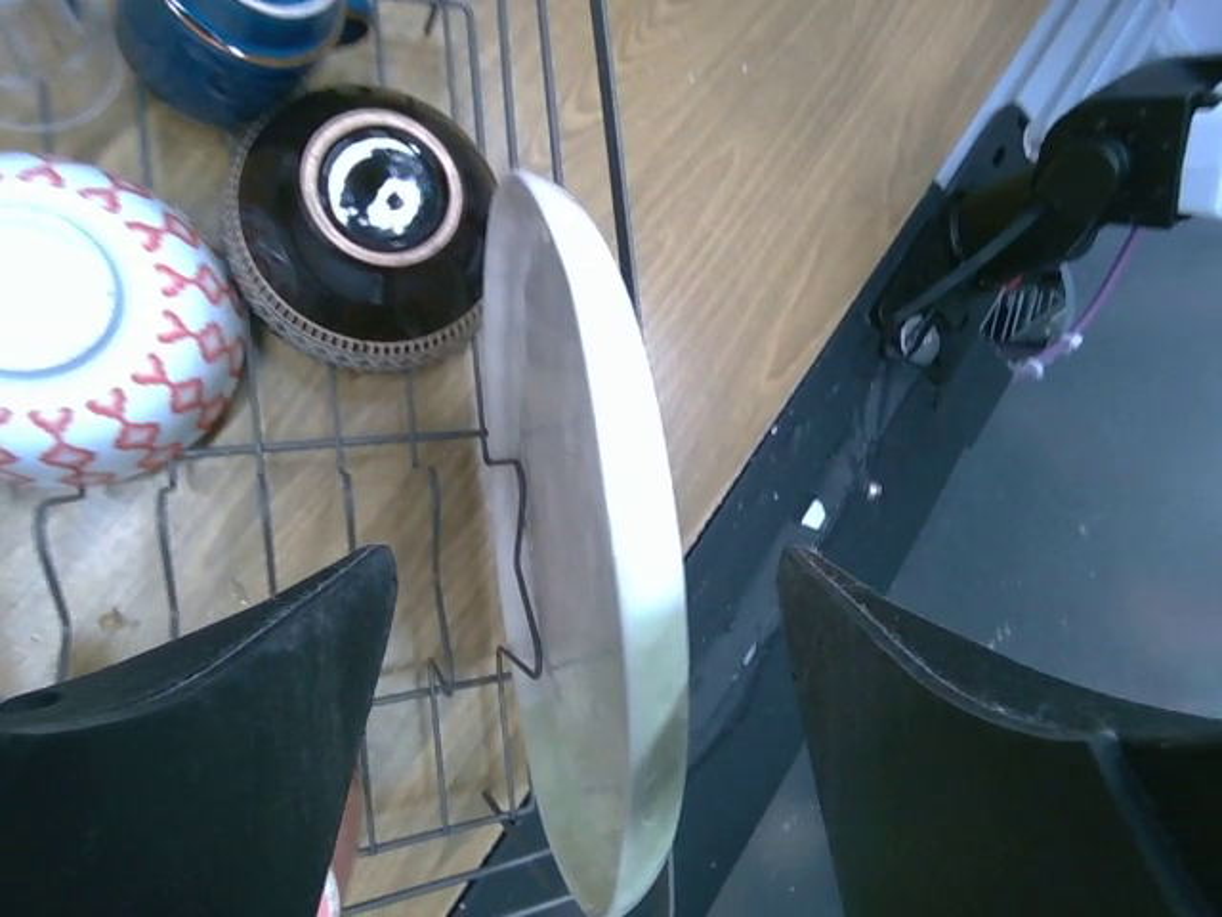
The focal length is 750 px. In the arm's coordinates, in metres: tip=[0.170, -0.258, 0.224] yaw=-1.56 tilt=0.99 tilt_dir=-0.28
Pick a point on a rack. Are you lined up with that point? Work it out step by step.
Rack: pixel (273, 459)
Going straight down, the gripper lands at: (584, 561)
Offset right in the picture ≈ -0.061 m
Offset up in the picture ≈ 0.032 m
Picture right, in the arm's axes = (cos(yaw), sin(yaw)) = (cos(-1.56), sin(-1.56)) = (0.011, -1.000)
Picture up, in the arm's axes = (-sin(yaw), cos(yaw)) = (1.000, 0.011)
Move = offset right · picture right + offset up · picture up = -0.061 · (0.011, -1.000) + 0.032 · (1.000, 0.011) = (0.031, 0.061) m
New position = tip + move = (0.170, -0.258) + (0.031, 0.061) = (0.201, -0.197) m
Length of the move = √(0.031² + 0.061²) = 0.068 m
Lined up (within 0.02 m)? 0.068 ≥ 0.02, so no
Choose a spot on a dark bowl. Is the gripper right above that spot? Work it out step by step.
Dark bowl: pixel (358, 195)
Going straight down, the gripper lands at: (584, 561)
Offset right in the picture ≈ -0.036 m
Offset up in the picture ≈ 0.116 m
Picture right, in the arm's axes = (cos(yaw), sin(yaw)) = (cos(-1.56), sin(-1.56)) = (0.011, -1.000)
Picture up, in the arm's axes = (-sin(yaw), cos(yaw)) = (1.000, 0.011)
Move = offset right · picture right + offset up · picture up = -0.036 · (0.011, -1.000) + 0.116 · (1.000, 0.011) = (0.116, 0.037) m
New position = tip + move = (0.170, -0.258) + (0.116, 0.037) = (0.286, -0.221) m
Length of the move = √(0.116² + 0.037²) = 0.122 m
Lined up (within 0.02 m)? 0.122 ≥ 0.02, so no
